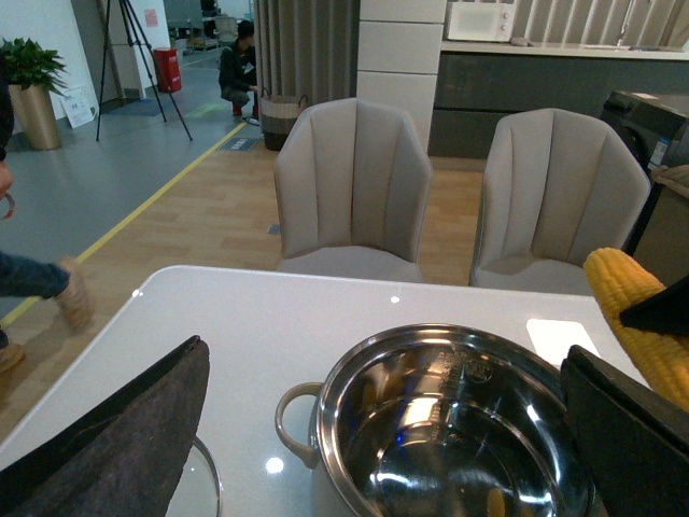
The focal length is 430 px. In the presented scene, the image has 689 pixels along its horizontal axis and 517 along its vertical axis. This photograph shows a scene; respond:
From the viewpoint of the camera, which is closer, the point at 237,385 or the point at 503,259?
the point at 237,385

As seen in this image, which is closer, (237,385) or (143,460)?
(143,460)

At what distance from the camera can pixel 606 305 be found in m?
0.249

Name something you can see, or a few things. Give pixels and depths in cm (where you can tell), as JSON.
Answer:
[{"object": "corn", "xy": [659, 359]}, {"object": "pot", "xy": [356, 367], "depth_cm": 41.0}]

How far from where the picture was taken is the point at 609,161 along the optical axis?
4.136 ft

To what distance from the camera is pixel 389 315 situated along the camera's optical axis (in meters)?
0.712

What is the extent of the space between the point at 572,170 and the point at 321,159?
2.538 ft

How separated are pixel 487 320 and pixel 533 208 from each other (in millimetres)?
774

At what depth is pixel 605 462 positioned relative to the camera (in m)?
0.085

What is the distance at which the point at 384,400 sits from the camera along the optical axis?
0.440 meters

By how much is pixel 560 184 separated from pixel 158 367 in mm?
1443

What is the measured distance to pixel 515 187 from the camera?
129.4 cm

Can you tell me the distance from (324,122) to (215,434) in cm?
107.1

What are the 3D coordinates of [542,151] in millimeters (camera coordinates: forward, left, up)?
(1296, -602, 345)

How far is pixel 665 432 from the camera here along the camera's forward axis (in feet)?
0.235

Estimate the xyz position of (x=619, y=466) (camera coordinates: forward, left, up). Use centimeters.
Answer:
(8.1, -5.3, -3.9)

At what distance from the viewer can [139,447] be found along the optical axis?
7.3 centimetres

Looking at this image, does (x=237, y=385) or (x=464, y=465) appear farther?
(x=237, y=385)
